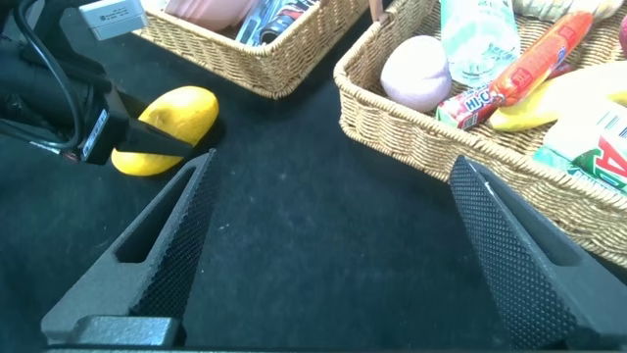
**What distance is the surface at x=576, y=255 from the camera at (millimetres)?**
~79 millimetres

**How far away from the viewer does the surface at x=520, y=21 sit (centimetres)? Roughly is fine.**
~35 centimetres

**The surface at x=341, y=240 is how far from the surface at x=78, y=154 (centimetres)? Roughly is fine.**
~23 centimetres

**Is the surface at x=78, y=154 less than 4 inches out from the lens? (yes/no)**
No

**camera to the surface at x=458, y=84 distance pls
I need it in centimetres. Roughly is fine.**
~32 centimetres

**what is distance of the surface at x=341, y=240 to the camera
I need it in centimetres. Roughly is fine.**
~27 centimetres

